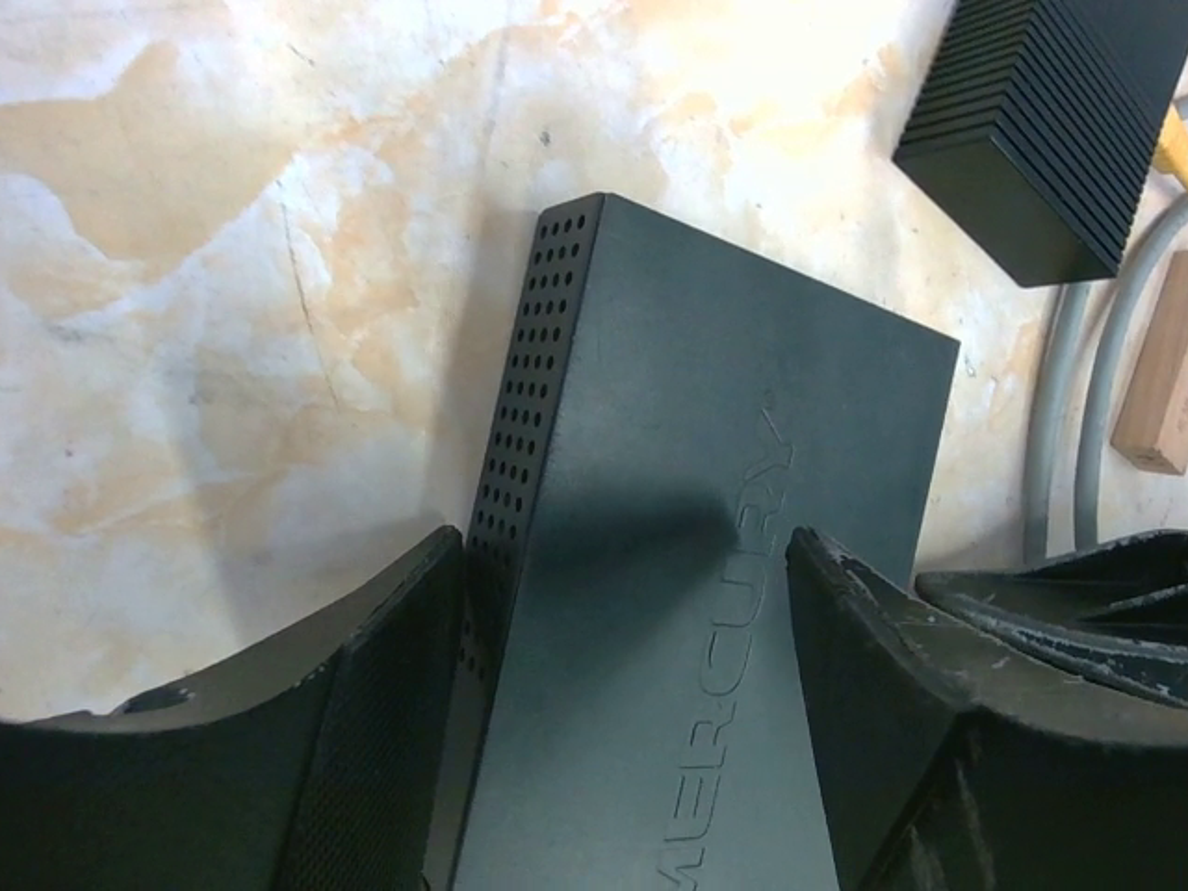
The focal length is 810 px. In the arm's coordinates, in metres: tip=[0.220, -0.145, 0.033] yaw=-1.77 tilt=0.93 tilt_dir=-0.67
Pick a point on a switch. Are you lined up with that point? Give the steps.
Switch: pixel (704, 464)
Where the gripper would land if it went straight down: (631, 549)
Offset right in the image ≈ 0.012 m
Offset up in the image ≈ 0.016 m
Image right, in the arm's axes = (cos(yaw), sin(yaw)) = (cos(-1.77), sin(-1.77)) = (-0.198, -0.980)
Image up, in the arm's axes = (-sin(yaw), cos(yaw)) = (0.980, -0.198)
Move = offset right * image right + offset up * image up = 0.012 * (-0.198, -0.980) + 0.016 * (0.980, -0.198) = (0.013, -0.015) m
New position = tip + move = (0.220, -0.145) + (0.013, -0.015) = (0.233, -0.160) m
Length of the move = sqrt(0.013^2 + (-0.015)^2) = 0.01985 m
Lined up (within 0.02 m)? 0.01985 < 0.02, so yes
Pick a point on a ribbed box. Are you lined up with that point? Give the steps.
Ribbed box: pixel (1049, 112)
Where the gripper would land if it went straight down: (631, 549)
Offset right in the image ≈ 0.113 m
Offset up in the image ≈ 0.097 m
Image right, in the arm's axes = (cos(yaw), sin(yaw)) = (cos(-1.77), sin(-1.77)) = (-0.198, -0.980)
Image up, in the arm's axes = (-sin(yaw), cos(yaw)) = (0.980, -0.198)
Move = offset right * image right + offset up * image up = 0.113 * (-0.198, -0.980) + 0.097 * (0.980, -0.198) = (0.073, -0.130) m
New position = tip + move = (0.220, -0.145) + (0.073, -0.130) = (0.293, -0.275) m
Length of the move = sqrt(0.073^2 + (-0.130)^2) = 0.149 m
Lined up (within 0.02 m)? 0.149 >= 0.02, so no
